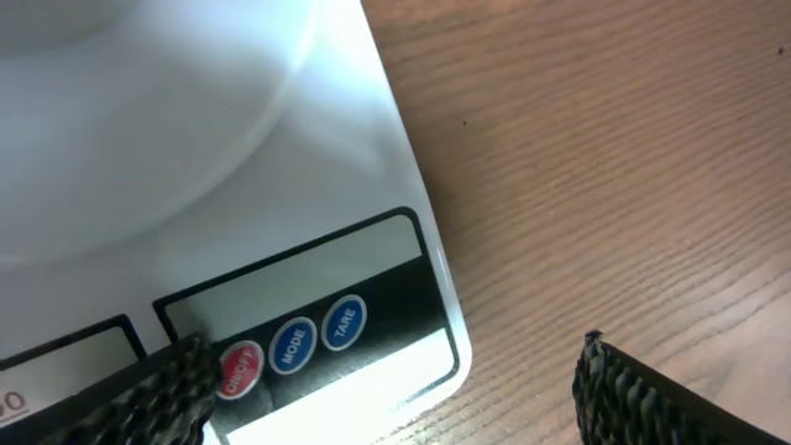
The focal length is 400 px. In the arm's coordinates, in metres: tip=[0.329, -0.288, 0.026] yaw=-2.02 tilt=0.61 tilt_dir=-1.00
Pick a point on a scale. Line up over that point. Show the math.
Scale: pixel (215, 208)
Going straight down, the gripper lands at: (374, 347)
Error right in the image ≈ -0.041 m
Error up in the image ≈ 0.036 m
Image right, in the arm's axes = (cos(yaw), sin(yaw)) = (cos(-2.02), sin(-2.02)) = (-0.434, -0.901)
Image up, in the arm's axes = (-sin(yaw), cos(yaw)) = (0.901, -0.434)
Move = error right × image right + error up × image up = -0.041 × (-0.434, -0.901) + 0.036 × (0.901, -0.434) = (0.050, 0.021) m
New position = tip + move = (0.329, -0.288) + (0.050, 0.021) = (0.379, -0.267) m
Distance to move = √(0.050² + 0.021²) = 0.054 m
Already lined up (within 0.02 m)? 0.054 ≥ 0.02, so no
